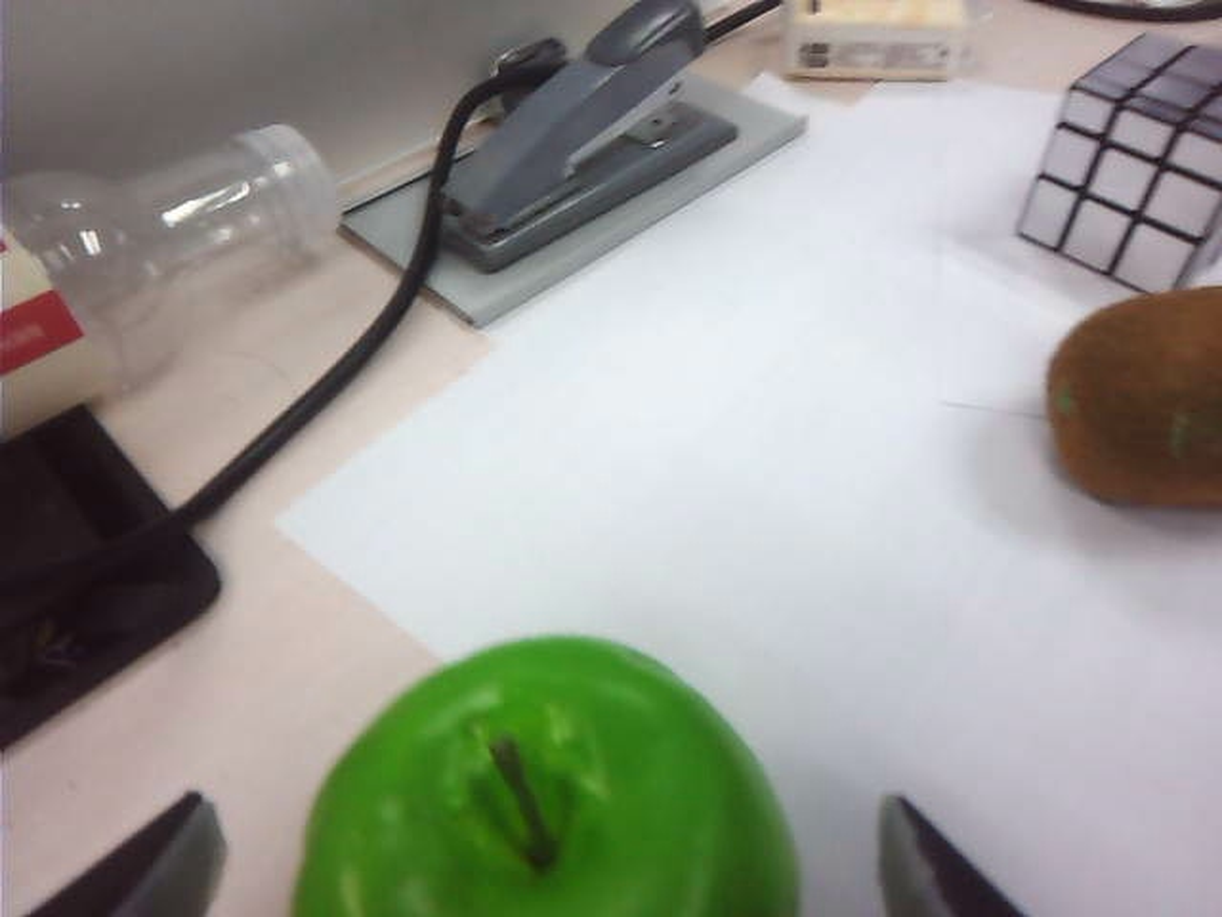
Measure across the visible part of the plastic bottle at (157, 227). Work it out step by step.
Actual size ≈ 9.4 cm
Opposite edges: (58, 293), (299, 135)
Size in pixels = √((299 - 58)² + (293 - 135)²) = 288 px
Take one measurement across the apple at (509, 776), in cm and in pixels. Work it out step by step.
Actual size ≈ 6.9 cm
Opposite edges: (329, 776), (764, 776)
Size in pixels = 764 - 329 = 435 px
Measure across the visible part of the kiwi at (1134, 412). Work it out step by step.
Actual size ≈ 5.3 cm
Opposite edges: (1134, 298), (1134, 503)
Size in pixels = 503 - 298 = 205 px
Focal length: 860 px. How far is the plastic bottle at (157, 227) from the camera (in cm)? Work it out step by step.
Distance = focal length · actual size / size in pixels = 860 · 9.4 / 288 = 28.1 cm
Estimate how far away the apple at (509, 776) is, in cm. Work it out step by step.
Distance = focal length · actual size / size in pixels = 860 · 6.9 / 435 = 13.6 cm
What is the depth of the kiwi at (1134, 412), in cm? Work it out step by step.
Distance = focal length · actual size / size in pixels = 860 · 5.3 / 205 = 22.2 cm
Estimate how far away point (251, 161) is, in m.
0.287
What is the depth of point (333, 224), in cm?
32.0
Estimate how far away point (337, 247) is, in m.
0.333
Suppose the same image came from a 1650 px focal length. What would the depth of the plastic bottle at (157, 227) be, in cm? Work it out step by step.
Distance = focal length · actual size / size in pixels = 1650 · 9.4 / 288 = 53.9 cm
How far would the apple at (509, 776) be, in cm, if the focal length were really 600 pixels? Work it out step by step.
Distance = focal length · actual size / size in pixels = 600 · 6.9 / 435 = 9.5 cm
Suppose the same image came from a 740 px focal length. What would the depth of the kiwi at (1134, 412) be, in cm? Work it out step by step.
Distance = focal length · actual size / size in pixels = 740 · 5.3 / 205 = 19.1 cm
